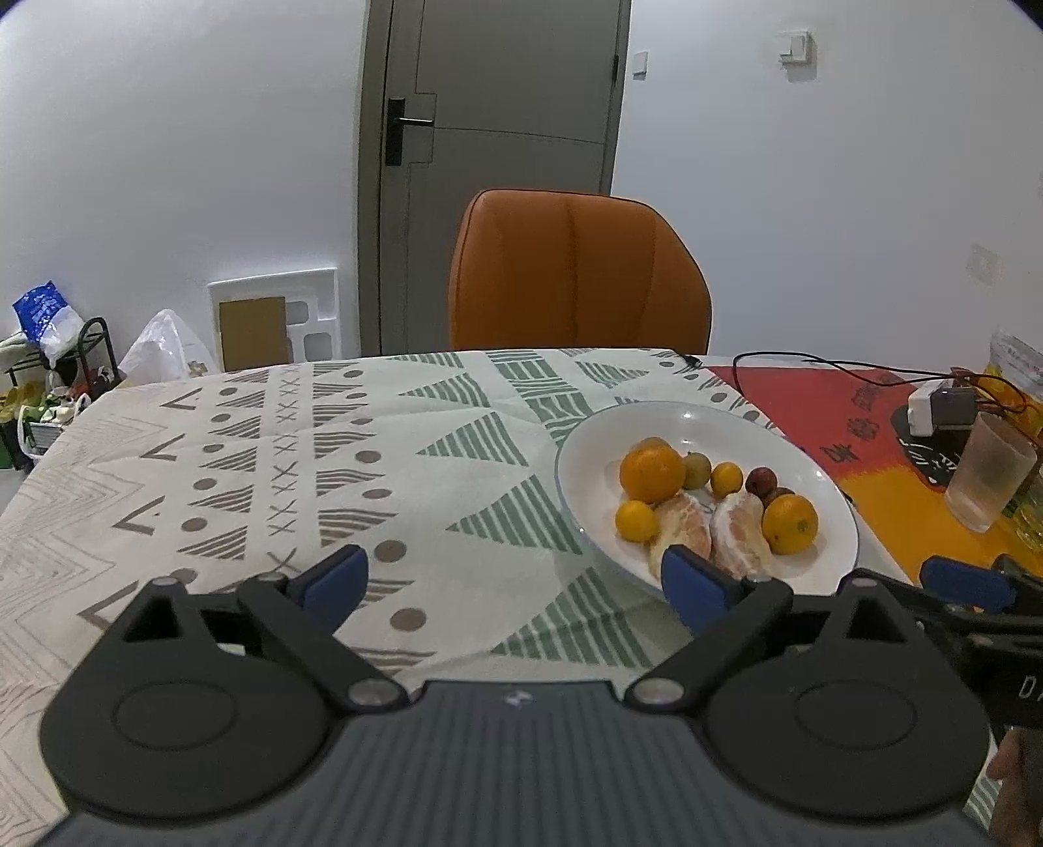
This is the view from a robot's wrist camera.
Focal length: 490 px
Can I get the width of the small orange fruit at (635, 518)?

2.4 centimeters

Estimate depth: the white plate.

32.5 centimeters

